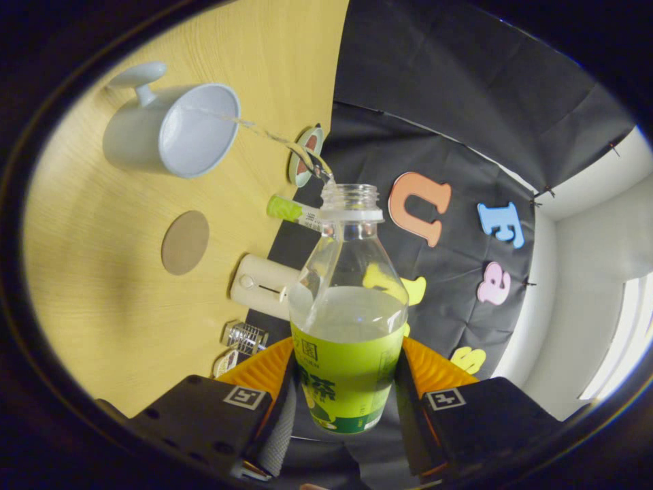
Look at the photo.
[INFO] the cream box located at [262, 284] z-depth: 19.9 in.
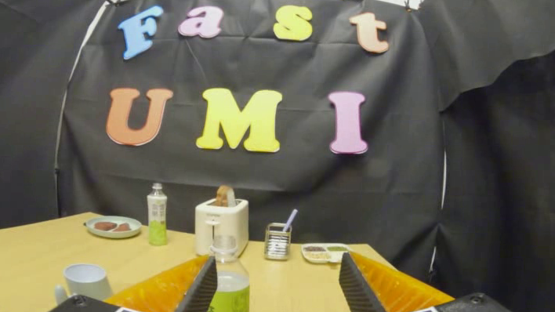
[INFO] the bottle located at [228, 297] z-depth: 9.6 in.
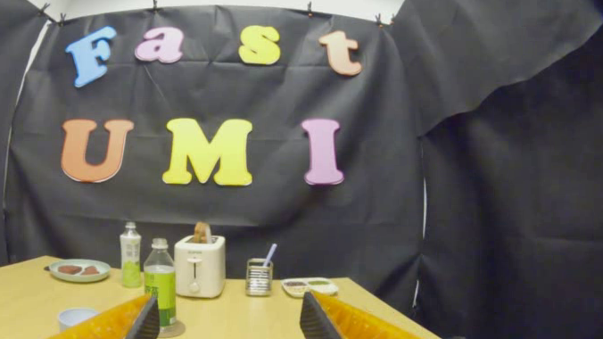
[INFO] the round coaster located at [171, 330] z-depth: 17.1 in.
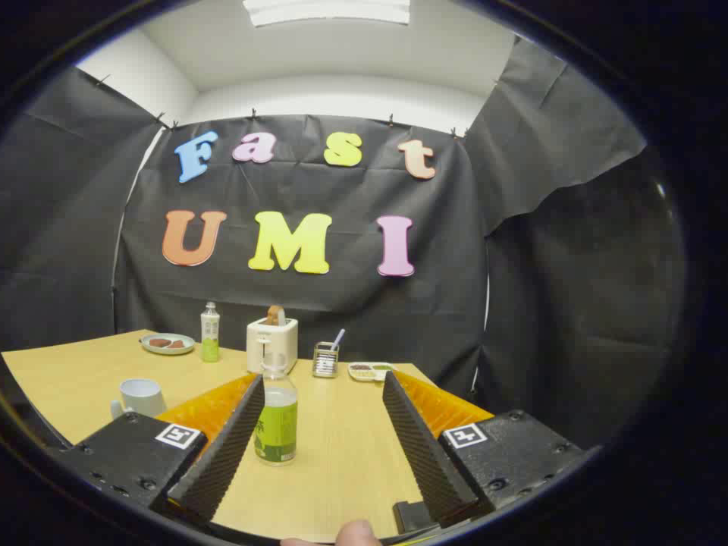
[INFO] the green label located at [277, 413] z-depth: 9.2 in.
